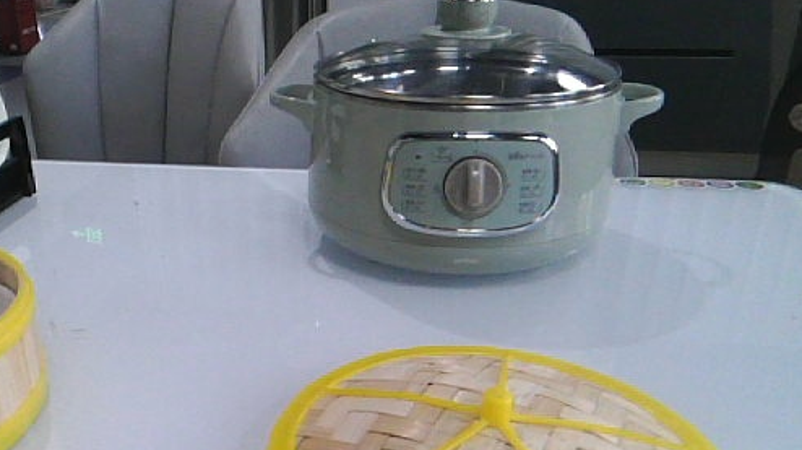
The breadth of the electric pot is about 25.6 cm.
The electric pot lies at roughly 54.1 cm from the camera.
